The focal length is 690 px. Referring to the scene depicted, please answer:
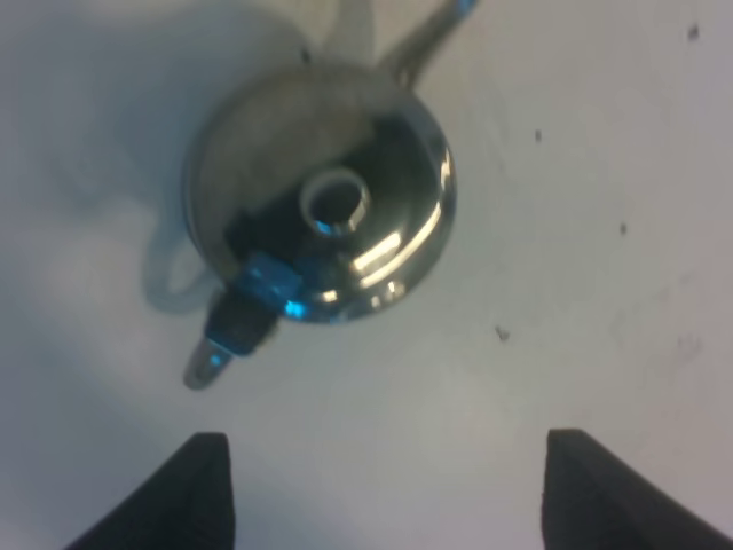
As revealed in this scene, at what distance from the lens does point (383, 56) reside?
272 millimetres

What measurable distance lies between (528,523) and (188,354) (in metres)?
0.175

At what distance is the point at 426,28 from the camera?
27.4 cm

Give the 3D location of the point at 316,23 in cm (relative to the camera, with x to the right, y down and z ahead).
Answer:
(-1.8, -9.4, 26.5)

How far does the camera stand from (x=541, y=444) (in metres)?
0.321

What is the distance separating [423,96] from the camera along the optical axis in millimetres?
282

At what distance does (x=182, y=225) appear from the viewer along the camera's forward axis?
0.278m

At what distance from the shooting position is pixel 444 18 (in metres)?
0.274

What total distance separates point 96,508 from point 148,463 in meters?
0.029

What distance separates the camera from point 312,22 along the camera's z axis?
0.265m

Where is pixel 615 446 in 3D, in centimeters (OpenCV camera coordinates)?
(11.7, 8.2, 32.8)

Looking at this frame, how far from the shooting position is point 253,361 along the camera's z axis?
0.295 m
